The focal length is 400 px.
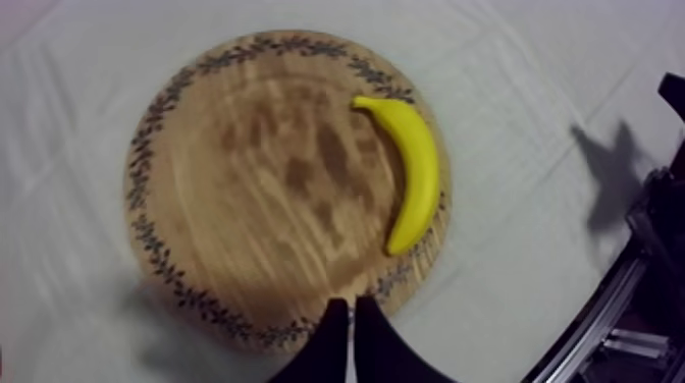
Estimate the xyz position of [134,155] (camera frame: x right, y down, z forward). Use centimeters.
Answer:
(-22.0, -4.2, 37.5)

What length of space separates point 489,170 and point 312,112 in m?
0.198

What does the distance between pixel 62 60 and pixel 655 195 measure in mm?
785

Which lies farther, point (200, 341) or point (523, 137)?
point (523, 137)

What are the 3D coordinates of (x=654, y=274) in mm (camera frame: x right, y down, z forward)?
(405, 103, 385)

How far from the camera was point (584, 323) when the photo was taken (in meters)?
0.373

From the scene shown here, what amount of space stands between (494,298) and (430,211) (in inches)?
4.76

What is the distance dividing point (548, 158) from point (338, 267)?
271 millimetres

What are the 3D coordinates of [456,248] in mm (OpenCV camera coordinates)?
(116, 54, 387)

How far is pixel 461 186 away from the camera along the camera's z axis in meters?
0.400

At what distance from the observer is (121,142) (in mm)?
379

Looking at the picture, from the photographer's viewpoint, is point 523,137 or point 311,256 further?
point 523,137

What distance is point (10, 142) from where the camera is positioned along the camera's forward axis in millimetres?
367

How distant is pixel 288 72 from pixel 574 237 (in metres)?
0.372

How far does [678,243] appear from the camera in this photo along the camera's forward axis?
35.7cm

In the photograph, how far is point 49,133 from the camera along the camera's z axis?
374 mm

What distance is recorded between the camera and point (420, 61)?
42.3 cm

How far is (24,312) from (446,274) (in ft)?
1.570

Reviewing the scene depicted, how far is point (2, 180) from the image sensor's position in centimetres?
35.7

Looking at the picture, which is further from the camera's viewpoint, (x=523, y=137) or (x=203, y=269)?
(x=523, y=137)

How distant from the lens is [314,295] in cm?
36.5
